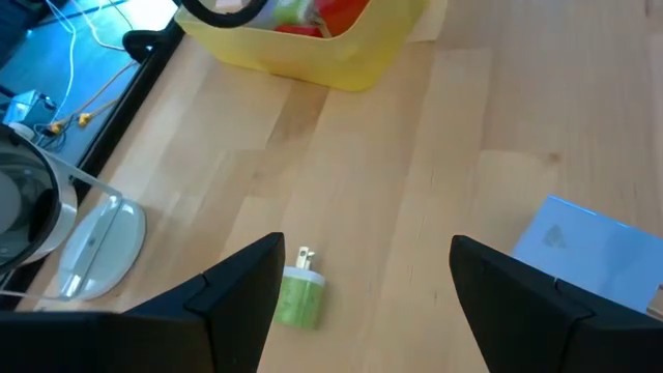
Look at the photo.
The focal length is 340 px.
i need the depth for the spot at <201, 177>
33.8 cm
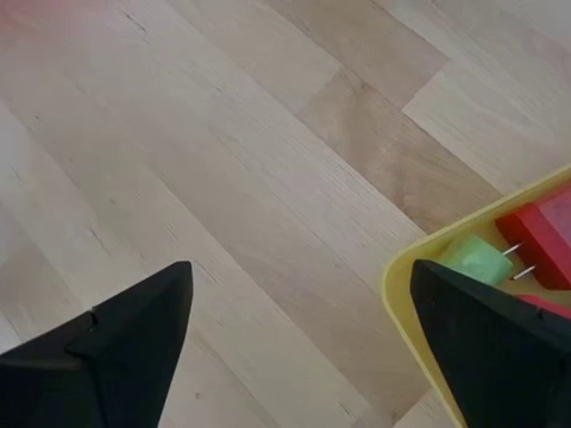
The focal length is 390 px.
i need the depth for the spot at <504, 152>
23.3 cm
